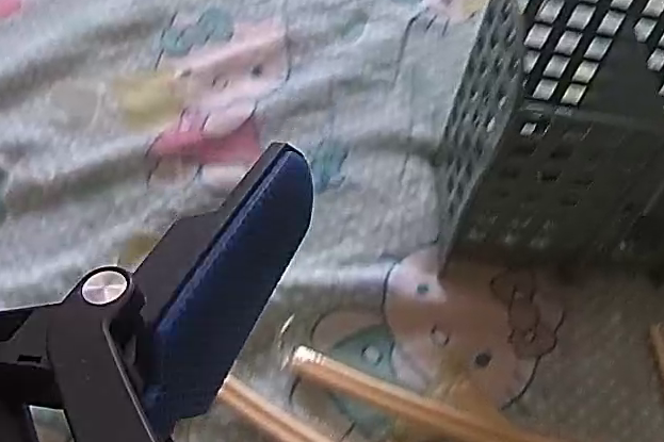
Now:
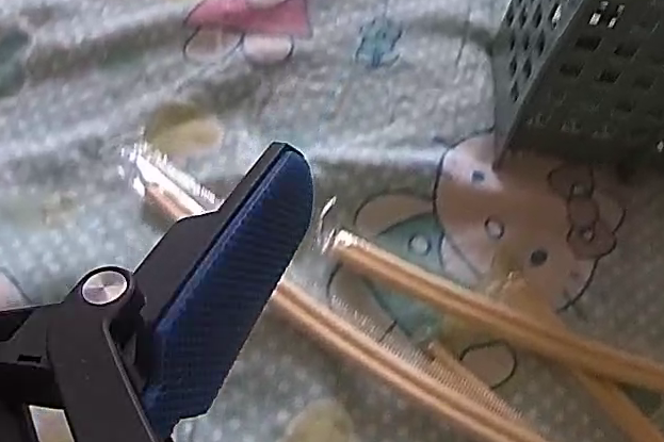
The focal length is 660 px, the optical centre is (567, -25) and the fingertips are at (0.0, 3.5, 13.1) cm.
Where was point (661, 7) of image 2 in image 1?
[575, 139]
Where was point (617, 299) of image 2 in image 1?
[558, 395]
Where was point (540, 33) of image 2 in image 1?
[470, 156]
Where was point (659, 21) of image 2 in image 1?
[575, 152]
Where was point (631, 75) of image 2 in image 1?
[557, 194]
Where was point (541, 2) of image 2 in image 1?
[470, 126]
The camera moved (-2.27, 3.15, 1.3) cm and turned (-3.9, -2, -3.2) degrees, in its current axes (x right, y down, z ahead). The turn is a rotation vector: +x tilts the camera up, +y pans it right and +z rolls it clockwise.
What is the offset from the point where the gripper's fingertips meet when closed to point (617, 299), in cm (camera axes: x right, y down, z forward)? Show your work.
Same point in image 1: (558, 395)
Lens distortion: too large to triangulate
Depth ≈ 22.4 cm
Right of the camera ≈ 1.9 cm
Down from the camera ≈ 12.1 cm
From the fingertips = (right, down, depth) - fingertips = (1.9, 12.1, 22.4) - (0.0, 3.5, 13.1) = (1.9, 8.6, 9.3) cm
If I closed now, would that point be between the fingertips? no
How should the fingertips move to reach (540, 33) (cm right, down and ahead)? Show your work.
Same point in image 1: (470, 156)
Lens distortion: too large to triangulate
Depth ≈ 23.8 cm
Right of the camera = (x - centre x) * depth / focal length = (540 - 567) * 23.8 / 660 = -1.0 cm
Down from the camera = (y - centre y) * depth / focal length = (33 - (-25)) * 23.8 / 660 = 2.1 cm
From the fingertips = (right, down, depth) - fingertips = (-1.0, 2.1, 23.8) - (0.0, 3.5, 13.1) = (-1.0, -1.4, 10.7) cm
If I closed now, would that point be between the fingertips? no
